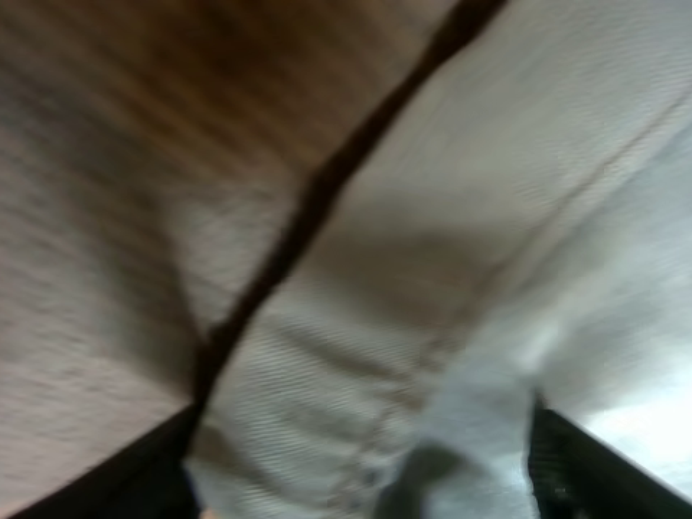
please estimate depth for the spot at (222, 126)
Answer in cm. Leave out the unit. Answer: 6.4
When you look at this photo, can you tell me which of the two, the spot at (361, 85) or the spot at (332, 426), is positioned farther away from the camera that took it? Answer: spot at (332, 426)
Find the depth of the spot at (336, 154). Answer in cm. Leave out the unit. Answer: 6.8
